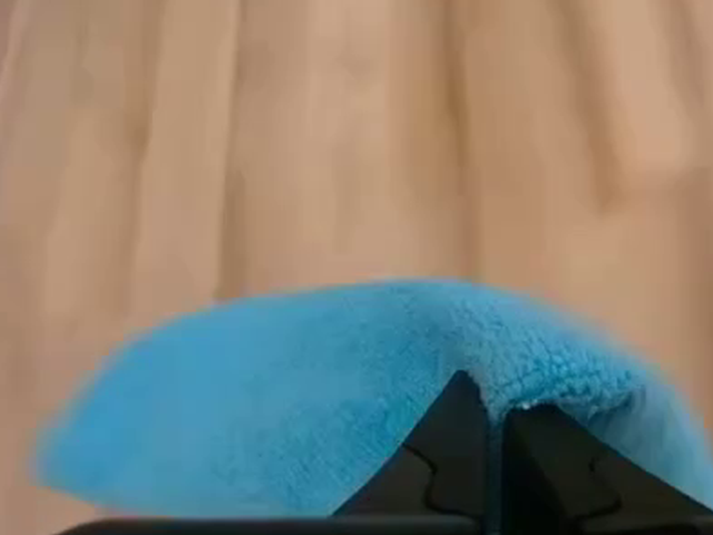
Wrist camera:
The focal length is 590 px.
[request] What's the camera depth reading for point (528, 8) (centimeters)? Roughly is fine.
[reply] 38
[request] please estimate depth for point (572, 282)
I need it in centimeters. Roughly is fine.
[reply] 30
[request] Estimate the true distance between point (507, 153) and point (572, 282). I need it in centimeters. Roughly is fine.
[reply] 9
